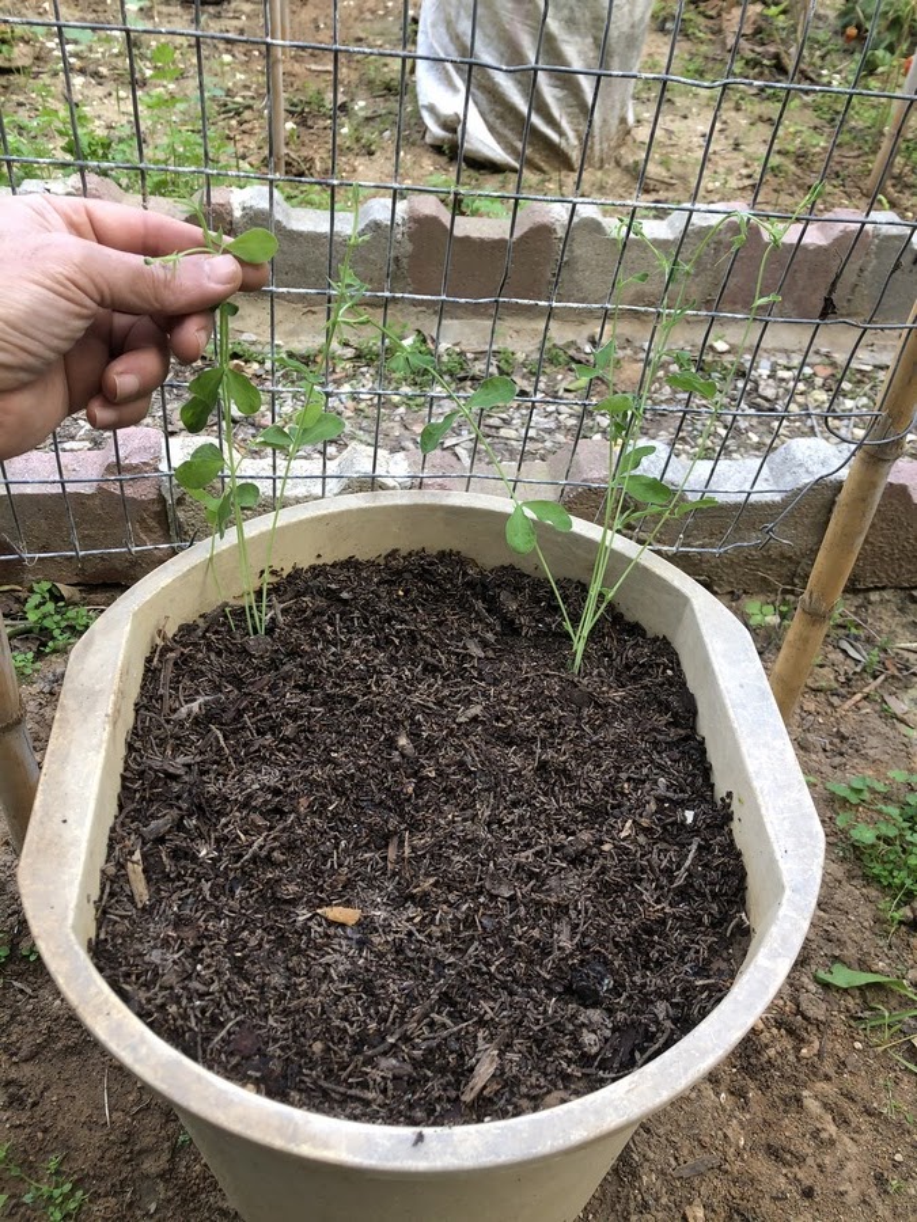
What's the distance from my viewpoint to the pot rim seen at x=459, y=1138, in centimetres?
68.5 centimetres, roughly.
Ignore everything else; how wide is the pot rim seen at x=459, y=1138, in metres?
Just about 0.380 metres.
